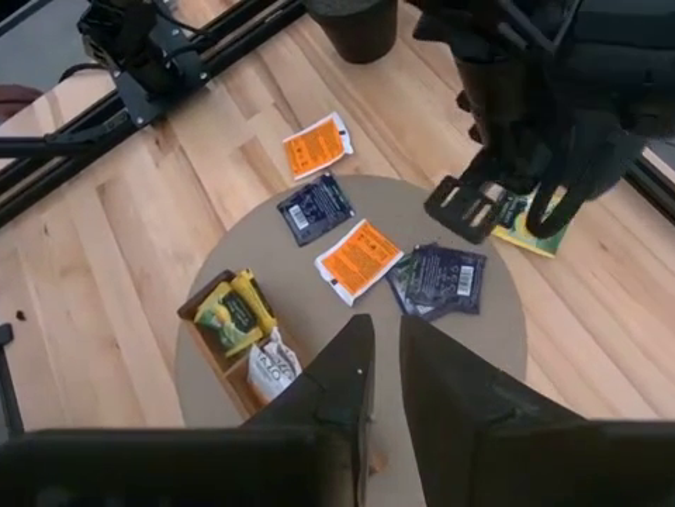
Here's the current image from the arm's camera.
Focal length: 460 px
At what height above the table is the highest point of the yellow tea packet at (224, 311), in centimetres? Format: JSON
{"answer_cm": 7.1}
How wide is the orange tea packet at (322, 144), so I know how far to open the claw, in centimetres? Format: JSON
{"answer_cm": 8.2}
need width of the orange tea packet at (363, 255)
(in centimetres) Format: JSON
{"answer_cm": 7.9}
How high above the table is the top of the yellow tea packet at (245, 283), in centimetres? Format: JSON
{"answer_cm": 8.2}
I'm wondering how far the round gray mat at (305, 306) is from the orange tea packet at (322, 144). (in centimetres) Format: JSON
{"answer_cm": 20.2}
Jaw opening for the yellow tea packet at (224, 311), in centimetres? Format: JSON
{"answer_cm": 6.4}
